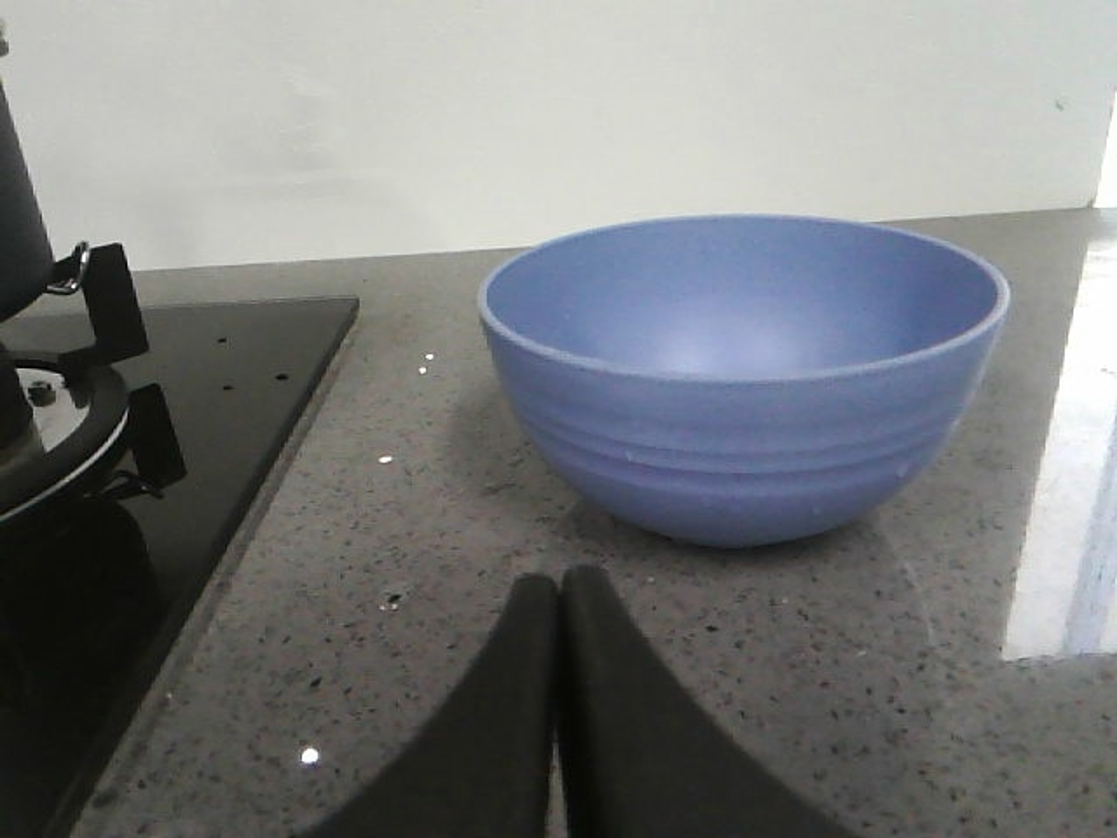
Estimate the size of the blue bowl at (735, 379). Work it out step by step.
Physical size ≈ 12.1 cm
Edges: (501, 380), (978, 380)
Size in the image = 978 - 501 = 477 px
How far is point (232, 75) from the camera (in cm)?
53.1
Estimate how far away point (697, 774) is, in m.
0.07
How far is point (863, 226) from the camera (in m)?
0.29
